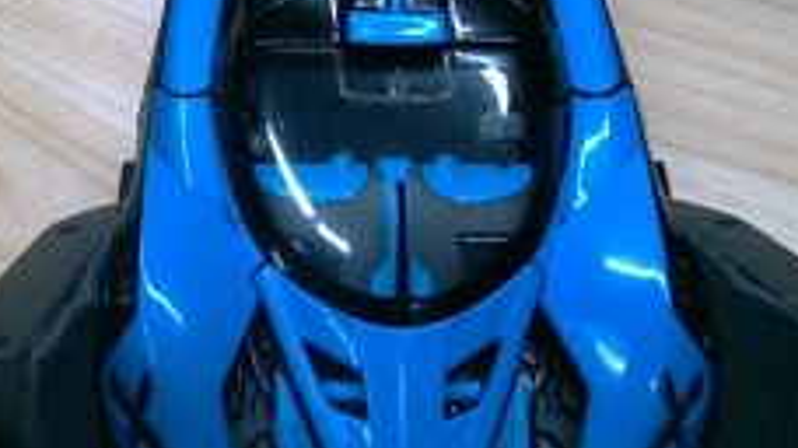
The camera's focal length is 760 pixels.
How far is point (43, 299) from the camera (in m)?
0.069
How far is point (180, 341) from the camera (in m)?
0.072
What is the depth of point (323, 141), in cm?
8.0
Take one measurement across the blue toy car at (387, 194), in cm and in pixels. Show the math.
Real span ≈ 5.6 cm
Opposite edges: (124, 194), (663, 194)
Span in the image = 663 - 124 = 539 px
